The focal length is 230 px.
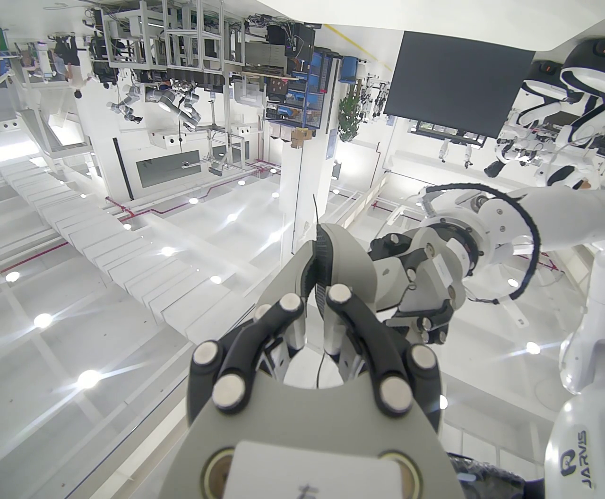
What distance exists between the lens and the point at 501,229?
23.9cm

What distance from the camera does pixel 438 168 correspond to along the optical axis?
5385 mm

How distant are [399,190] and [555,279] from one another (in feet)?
13.086

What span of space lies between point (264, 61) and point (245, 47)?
1.290ft

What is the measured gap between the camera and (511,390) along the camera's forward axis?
3198mm

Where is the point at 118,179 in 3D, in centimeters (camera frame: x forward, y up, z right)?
(431.9, 117.0, -405.6)

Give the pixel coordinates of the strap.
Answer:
(315, 210)

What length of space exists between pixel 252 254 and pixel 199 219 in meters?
1.528

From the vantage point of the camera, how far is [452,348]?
358.0cm

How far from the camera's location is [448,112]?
1419 millimetres

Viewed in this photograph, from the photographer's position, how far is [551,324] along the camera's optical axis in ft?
13.238

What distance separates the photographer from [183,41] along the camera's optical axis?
294.3cm

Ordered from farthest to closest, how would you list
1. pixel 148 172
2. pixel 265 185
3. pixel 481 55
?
pixel 265 185, pixel 148 172, pixel 481 55

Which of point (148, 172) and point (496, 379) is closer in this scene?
point (496, 379)

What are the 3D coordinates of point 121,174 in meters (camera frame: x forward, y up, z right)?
(4.311, 1.283, -3.986)

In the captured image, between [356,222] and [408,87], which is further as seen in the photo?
[356,222]

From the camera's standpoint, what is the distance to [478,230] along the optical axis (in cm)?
22.5

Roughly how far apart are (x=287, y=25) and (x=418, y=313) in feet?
14.483
